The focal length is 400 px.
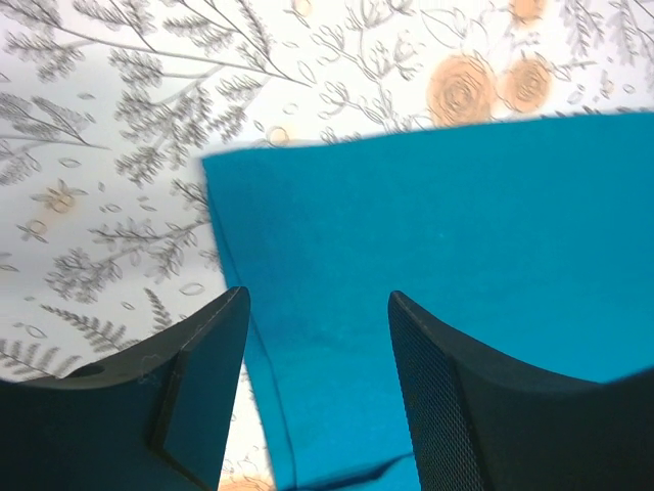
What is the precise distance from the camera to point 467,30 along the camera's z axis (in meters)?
0.19

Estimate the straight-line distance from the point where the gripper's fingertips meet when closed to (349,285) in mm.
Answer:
68

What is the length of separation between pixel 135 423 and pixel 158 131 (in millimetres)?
136

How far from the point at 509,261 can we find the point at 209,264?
175 mm

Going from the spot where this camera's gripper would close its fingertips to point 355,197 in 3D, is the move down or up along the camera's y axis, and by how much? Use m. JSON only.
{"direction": "up", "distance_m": 0.044}

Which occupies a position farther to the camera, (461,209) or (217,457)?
(461,209)

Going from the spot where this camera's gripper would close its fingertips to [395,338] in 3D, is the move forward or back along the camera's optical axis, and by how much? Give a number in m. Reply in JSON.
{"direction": "back", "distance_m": 0.018}

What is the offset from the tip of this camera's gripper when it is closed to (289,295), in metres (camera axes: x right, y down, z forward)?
(-0.014, 0.006, 0.057)

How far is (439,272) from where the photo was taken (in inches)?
9.03

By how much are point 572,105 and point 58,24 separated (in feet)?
0.82

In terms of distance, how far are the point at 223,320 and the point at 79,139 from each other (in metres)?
0.10

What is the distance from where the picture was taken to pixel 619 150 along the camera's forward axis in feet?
0.79

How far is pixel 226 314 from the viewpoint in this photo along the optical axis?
118 mm

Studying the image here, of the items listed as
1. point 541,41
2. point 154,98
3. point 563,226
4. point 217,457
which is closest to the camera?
point 217,457

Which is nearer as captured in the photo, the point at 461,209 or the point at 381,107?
the point at 381,107

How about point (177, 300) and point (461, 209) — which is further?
point (461, 209)

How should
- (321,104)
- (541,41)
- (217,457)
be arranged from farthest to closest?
(541,41) > (321,104) > (217,457)

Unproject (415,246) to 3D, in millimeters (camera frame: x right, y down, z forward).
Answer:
(53, -2, 219)

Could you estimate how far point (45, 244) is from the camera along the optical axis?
16.7 cm

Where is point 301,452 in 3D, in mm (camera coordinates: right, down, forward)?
(-10, 122, 239)

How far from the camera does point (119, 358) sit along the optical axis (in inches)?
3.26

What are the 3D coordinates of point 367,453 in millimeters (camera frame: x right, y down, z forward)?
(31, 131, 255)

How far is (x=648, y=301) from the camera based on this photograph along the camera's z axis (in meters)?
0.29

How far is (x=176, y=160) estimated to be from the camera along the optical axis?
6.77 inches

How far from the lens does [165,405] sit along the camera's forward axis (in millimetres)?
73

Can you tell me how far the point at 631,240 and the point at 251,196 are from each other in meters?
0.26

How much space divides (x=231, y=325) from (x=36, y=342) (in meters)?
0.12
